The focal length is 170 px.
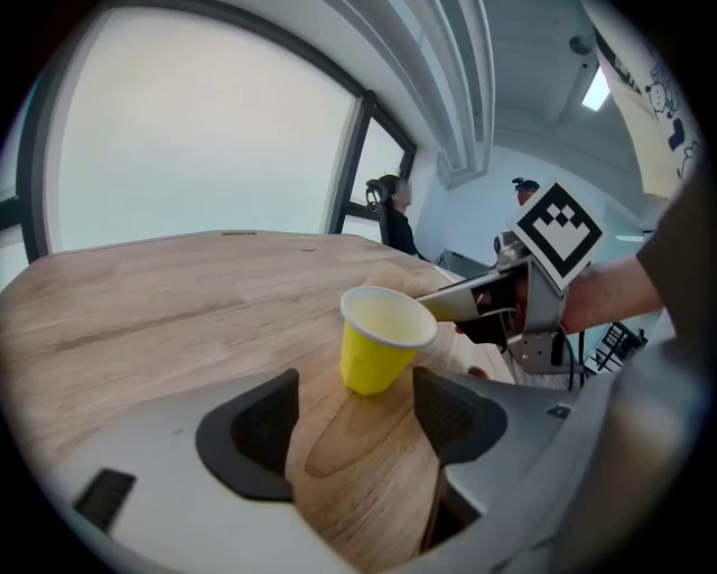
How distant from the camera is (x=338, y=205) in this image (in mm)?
1113

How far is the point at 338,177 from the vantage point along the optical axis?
1057 millimetres

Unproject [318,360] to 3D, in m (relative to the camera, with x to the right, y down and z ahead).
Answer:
(-0.036, 0.077, 0.155)

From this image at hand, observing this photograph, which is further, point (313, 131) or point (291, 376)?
point (313, 131)

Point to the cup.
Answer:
[379, 342]

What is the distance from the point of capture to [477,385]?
0.051 m

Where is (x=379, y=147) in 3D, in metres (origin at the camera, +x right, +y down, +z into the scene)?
(0.202, -1.134, 1.191)

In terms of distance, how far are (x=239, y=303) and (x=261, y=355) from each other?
0.093 metres

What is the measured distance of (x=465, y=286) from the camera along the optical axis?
0.420ft

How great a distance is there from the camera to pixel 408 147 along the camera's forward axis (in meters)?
1.397

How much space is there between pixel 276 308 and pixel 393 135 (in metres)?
1.723

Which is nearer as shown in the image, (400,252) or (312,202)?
(400,252)

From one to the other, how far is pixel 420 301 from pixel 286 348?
0.145 metres

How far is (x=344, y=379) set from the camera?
0.138 metres

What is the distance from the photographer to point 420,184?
156.0 cm

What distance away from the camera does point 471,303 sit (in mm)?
126

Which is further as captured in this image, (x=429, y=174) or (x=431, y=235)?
(x=431, y=235)

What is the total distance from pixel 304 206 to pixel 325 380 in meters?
1.085
